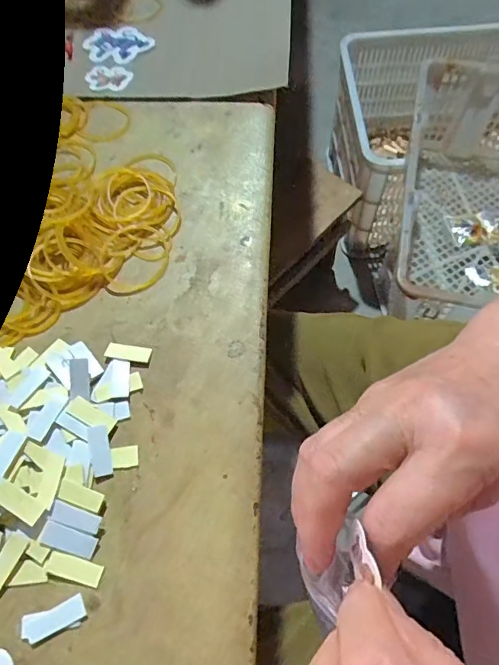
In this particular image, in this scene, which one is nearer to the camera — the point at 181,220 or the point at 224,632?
the point at 224,632

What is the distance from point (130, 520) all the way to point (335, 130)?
3.474 ft

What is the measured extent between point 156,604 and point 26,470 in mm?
99

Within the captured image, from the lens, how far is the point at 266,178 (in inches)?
13.96

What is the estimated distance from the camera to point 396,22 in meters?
1.51

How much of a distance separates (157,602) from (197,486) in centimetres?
5.8

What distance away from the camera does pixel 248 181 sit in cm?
35.3

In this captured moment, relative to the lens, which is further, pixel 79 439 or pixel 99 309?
pixel 99 309

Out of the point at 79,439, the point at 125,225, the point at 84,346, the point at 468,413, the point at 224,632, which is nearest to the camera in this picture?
the point at 468,413

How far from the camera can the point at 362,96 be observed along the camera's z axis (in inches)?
42.72

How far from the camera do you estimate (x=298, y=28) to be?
1.14m

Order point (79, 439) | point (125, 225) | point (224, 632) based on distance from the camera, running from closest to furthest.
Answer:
point (224, 632), point (79, 439), point (125, 225)

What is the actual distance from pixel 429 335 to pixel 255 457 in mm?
320

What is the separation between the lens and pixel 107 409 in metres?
0.28

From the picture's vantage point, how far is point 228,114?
379 millimetres

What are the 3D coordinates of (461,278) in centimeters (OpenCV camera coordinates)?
(35.2, -8.9, 78.2)

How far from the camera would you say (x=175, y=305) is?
1.020 feet

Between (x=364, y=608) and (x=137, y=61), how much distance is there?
435mm

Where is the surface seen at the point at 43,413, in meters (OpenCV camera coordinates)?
(-0.118, 0.046, 0.269)

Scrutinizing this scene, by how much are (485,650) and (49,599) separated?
274 millimetres

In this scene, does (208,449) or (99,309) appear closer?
(208,449)

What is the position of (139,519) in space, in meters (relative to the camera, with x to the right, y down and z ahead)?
(-0.059, 0.100, 0.252)

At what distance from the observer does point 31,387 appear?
10.94 inches
